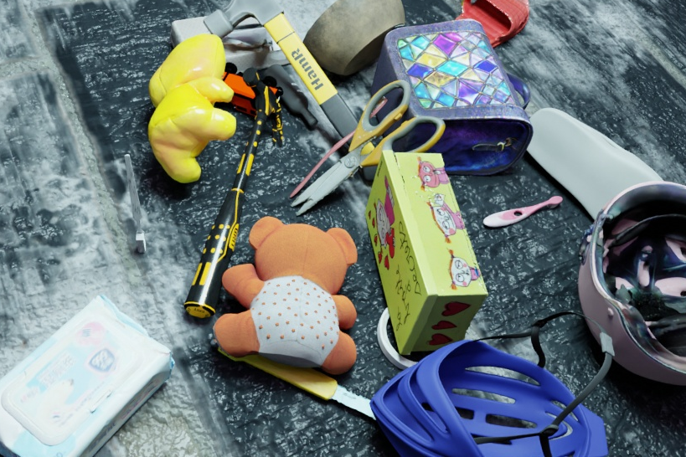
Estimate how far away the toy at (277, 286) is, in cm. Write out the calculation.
Edge pixels: (277, 218), (278, 362)
Physical span ≈ 16.2 cm
Span in the image = √((278 - 277)² + (362 - 218)²) = 144 px
Focal length ≈ 770 px
Depth = focal length × physical span / span in the image = 770 × 16.2 / 144 = 86.6 cm
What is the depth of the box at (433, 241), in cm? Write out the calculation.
Edge pixels: (391, 150), (439, 348)
Physical span ≈ 24.1 cm
Span in the image = √((439 - 391)² + (348 - 150)²) = 204 px
Depth = focal length × physical span / span in the image = 770 × 24.1 / 204 = 91.0 cm
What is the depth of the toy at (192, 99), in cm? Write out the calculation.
Edge pixels: (192, 36), (192, 182)
Physical span ≈ 18.4 cm
Span in the image = 182 - 36 = 146 px
Depth = focal length × physical span / span in the image = 770 × 18.4 / 146 = 97.0 cm
